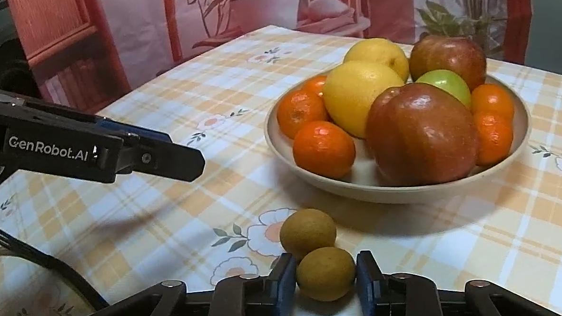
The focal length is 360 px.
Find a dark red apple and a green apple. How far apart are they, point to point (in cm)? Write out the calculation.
Dark red apple: at (422, 137), depth ≈ 17.5 cm
Green apple: at (451, 79), depth ≈ 23.0 cm
Gap across the image ≈ 6.2 cm
Depth gap = 23.0 - 17.5 = 5.5 cm
Straight-line distance = √(gap across the image² + depth gap²) = √(6.2² + 5.5²) = 8.3 cm
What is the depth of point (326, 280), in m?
0.137
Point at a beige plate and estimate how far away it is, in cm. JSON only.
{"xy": [361, 189], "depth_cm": 18.6}
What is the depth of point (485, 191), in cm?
20.8
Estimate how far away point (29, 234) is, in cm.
23.8
